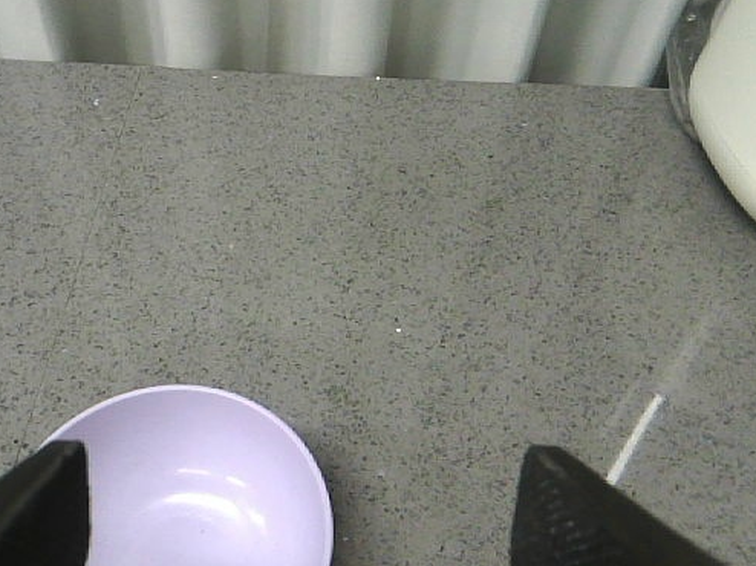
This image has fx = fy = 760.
**Question:** Please give the horizontal and the vertical move that line up the jaws with the bowl.
Options: right 42 mm; up 155 mm | right 42 mm; down 155 mm | left 42 mm; up 155 mm | left 42 mm; down 155 mm
**Answer:** left 42 mm; down 155 mm

**Question:** Along the approach direction, how far is the bowl past the fingertips?
Options: 103 mm | 182 mm
**Answer:** 182 mm

